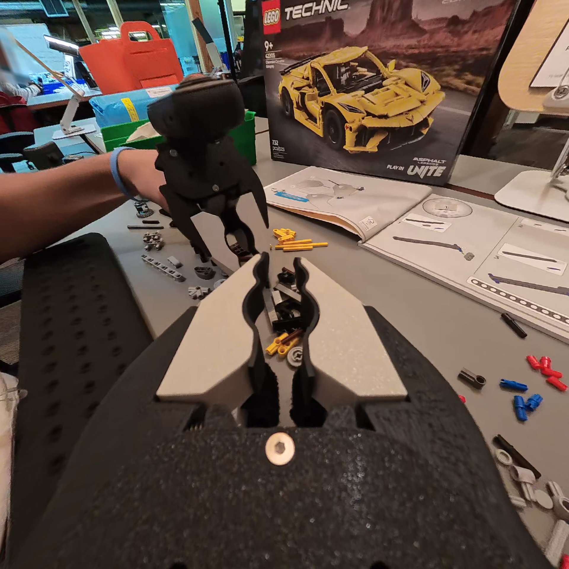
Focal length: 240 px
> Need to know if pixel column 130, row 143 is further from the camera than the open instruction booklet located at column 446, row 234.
yes
